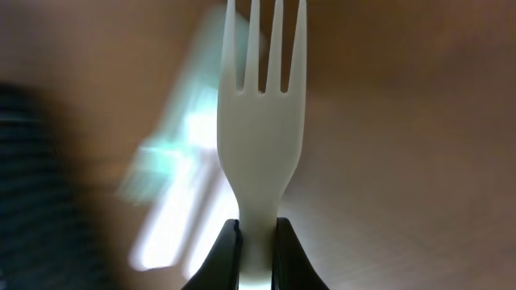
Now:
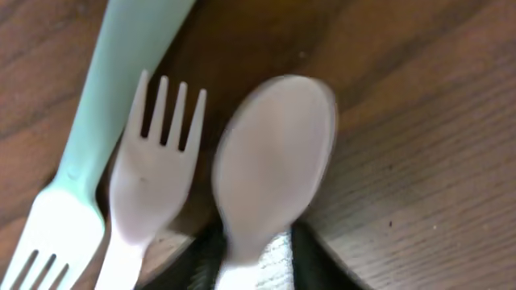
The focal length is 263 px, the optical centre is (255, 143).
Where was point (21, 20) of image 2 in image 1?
[162, 70]
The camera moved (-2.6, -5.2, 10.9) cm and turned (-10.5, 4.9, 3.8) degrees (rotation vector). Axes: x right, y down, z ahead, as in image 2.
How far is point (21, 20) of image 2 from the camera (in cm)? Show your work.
Same point in image 1: (162, 70)
Lens distortion: small
With the camera's turn undone = (162, 70) rotated by (10.5, -4.9, -3.8) degrees = (121, 19)
Disparity in x = 121 − 21 = 100 px
Pixels from centre = 121 − 255 = -134 px
Depth = (focal length × move right − pixels from centre × move ahead) / disparity = (263 × (-2.6) − (-134) × 10.9) / 100 = (-683.8 − (-1460.6)) / 100 = 776.8 / 100 = 7.8 cm
